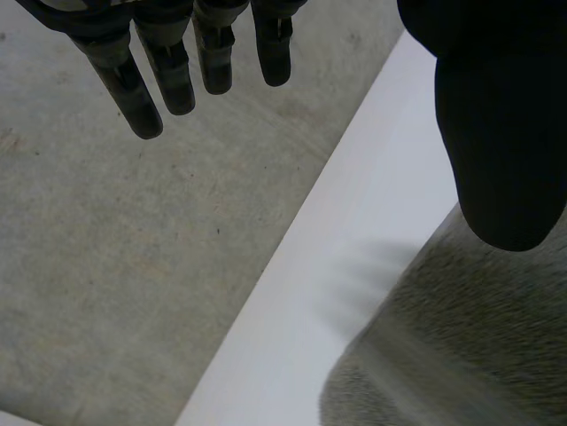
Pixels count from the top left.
Can you tell how far point (58, 91) is from the camera?
490 millimetres
Compute the depth difference, point (216, 403) minus point (255, 382).
63 millimetres
What is the depth value of point (182, 412)?
543 millimetres
